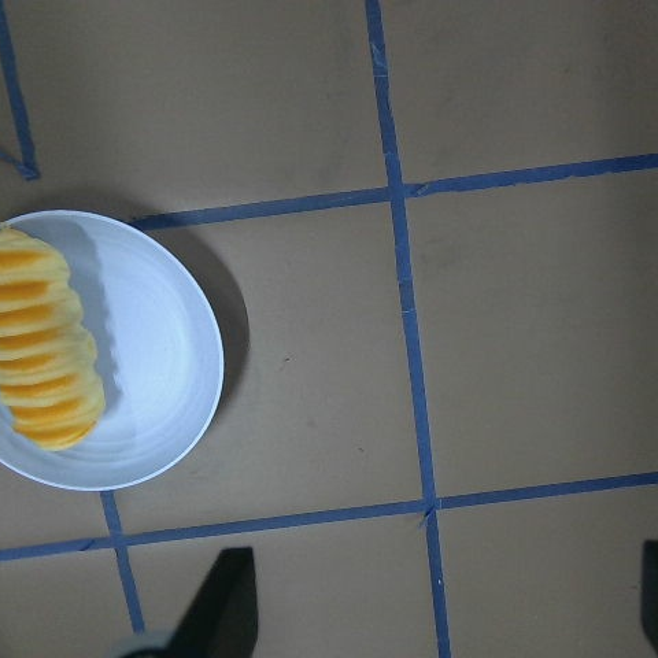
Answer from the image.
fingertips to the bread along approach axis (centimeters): 25.2
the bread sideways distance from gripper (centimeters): left 25.1
